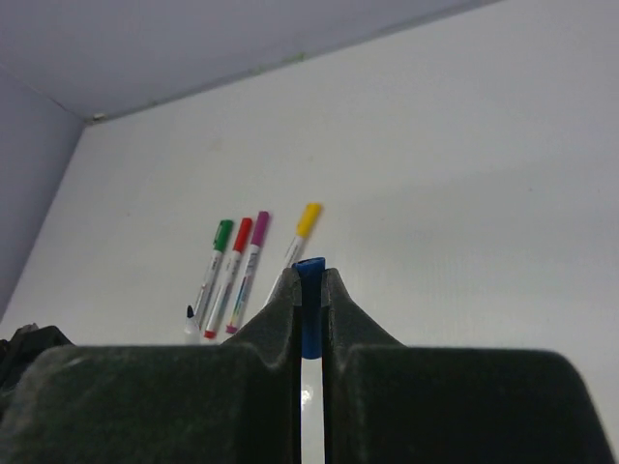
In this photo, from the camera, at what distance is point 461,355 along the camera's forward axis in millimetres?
34

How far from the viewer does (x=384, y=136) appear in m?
0.419

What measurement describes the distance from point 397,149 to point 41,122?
692 millimetres

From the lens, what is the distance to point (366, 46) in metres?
0.493

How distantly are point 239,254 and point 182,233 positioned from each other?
0.366 feet

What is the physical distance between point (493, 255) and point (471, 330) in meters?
0.066

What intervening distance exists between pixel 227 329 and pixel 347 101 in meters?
0.304

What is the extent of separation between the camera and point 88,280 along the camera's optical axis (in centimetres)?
55.0

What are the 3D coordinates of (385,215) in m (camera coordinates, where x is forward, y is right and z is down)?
(0.380, 0.069, -0.022)

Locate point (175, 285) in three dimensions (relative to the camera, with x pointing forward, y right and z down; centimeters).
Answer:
(46.8, -17.3, 6.0)

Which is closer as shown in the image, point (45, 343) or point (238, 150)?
point (45, 343)

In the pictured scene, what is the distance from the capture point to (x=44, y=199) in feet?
2.327

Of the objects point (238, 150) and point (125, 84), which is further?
point (125, 84)

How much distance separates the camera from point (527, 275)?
11.87 inches

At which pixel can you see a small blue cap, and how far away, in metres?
(309,302), 0.119 metres

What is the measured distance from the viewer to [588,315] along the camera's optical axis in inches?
10.76

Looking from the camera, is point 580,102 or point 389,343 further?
point 580,102

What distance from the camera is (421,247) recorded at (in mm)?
350
